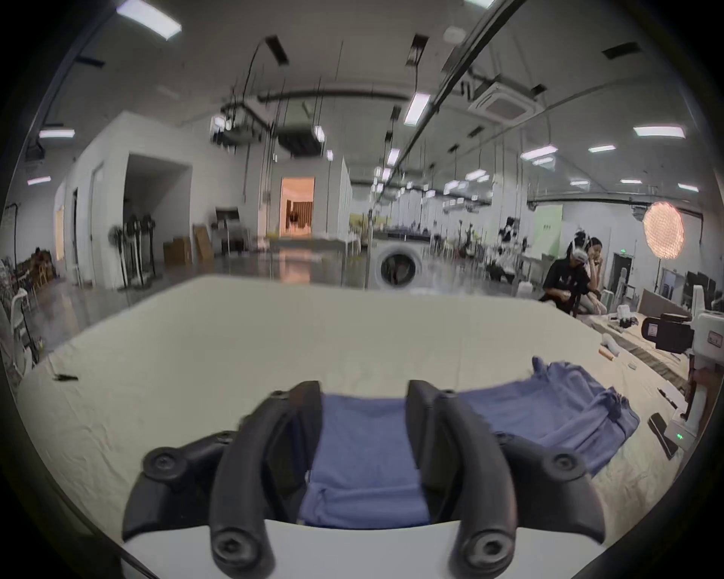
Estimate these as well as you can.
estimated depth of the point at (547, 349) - 48.0 centimetres
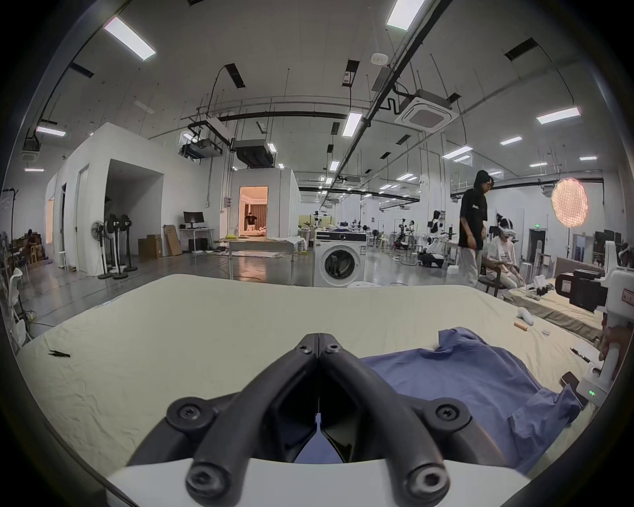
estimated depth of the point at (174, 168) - 402.7 centimetres
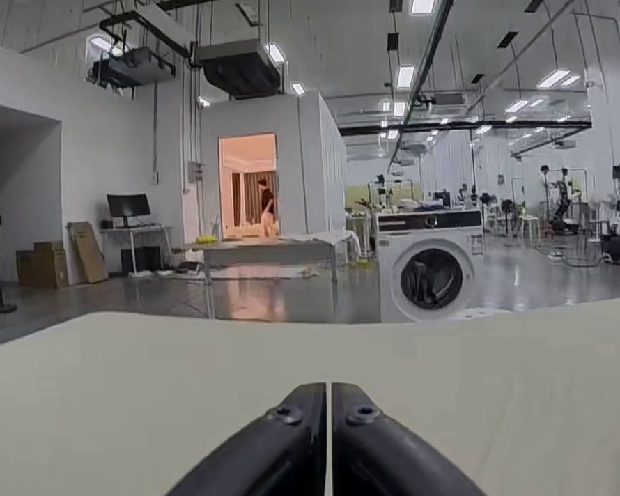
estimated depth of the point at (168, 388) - 66.8 centimetres
